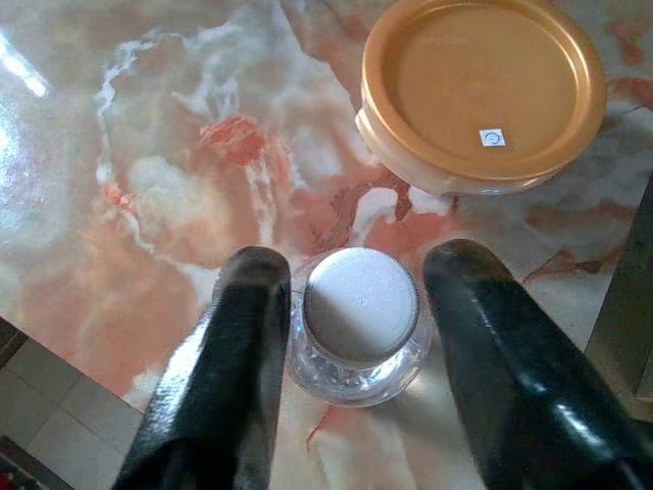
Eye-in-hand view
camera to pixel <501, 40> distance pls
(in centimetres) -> That's 21.9 centimetres.
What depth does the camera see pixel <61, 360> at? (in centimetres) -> Pixel <61, 360> sits about 22.4 centimetres away.
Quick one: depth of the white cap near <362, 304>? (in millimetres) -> The camera is 99 millimetres from the white cap near <362, 304>.
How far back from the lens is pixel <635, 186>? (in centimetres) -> 24.8 centimetres or so.
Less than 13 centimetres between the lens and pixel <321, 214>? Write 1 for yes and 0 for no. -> 0
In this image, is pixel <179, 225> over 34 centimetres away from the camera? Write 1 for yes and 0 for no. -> 0
